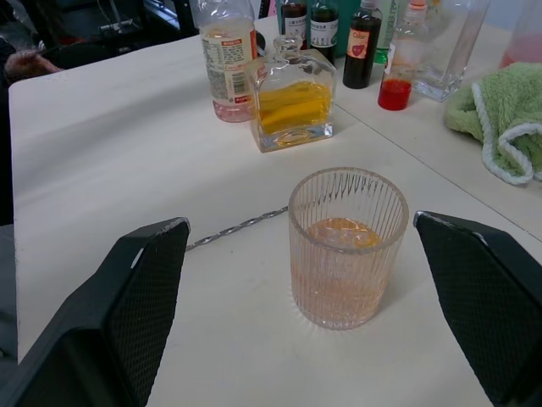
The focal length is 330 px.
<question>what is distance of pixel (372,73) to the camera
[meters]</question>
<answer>About 0.496 m from the camera.</answer>
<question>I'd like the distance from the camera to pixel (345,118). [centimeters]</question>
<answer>The depth is 42.2 cm.</answer>
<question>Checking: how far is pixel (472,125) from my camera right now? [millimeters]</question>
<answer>It's 357 mm away.</answer>
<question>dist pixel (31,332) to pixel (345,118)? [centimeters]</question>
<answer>It's about 38.3 cm.</answer>
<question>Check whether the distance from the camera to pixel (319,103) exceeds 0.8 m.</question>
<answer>nope</answer>
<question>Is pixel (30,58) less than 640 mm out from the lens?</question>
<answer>nope</answer>
